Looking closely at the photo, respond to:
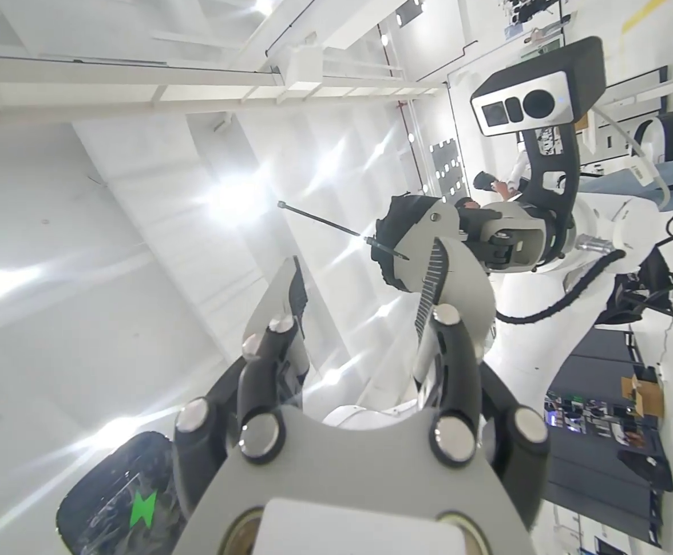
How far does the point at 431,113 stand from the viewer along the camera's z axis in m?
6.186

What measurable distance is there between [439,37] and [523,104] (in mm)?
7748

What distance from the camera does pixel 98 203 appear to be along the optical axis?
12.577ft

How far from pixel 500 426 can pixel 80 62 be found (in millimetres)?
4885

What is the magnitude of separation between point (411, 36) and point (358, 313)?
6651 millimetres

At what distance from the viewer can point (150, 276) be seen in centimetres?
417.6

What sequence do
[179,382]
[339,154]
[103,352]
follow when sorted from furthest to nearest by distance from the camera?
[339,154]
[179,382]
[103,352]

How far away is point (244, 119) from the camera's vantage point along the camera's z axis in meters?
4.400

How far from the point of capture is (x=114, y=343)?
401.7cm

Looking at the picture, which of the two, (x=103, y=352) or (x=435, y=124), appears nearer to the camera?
(x=103, y=352)

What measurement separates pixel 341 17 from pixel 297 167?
245.8cm

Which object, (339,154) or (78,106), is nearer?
(78,106)

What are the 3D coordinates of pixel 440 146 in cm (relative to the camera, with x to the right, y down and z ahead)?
(280.1, -351.9, 627.9)

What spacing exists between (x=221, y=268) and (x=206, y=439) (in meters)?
4.869

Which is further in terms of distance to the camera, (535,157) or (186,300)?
(186,300)

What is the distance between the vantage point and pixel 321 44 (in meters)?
4.110

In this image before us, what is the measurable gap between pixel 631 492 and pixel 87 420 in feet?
23.288

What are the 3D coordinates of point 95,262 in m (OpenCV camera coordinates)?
(-3.286, -0.245, 3.865)

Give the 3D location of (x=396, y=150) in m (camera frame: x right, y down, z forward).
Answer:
(1.573, -3.307, 6.205)

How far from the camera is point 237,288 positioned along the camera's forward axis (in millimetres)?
4695

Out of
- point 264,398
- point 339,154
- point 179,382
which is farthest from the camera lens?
point 339,154

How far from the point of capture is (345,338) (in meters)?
5.373

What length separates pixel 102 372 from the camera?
394.8cm
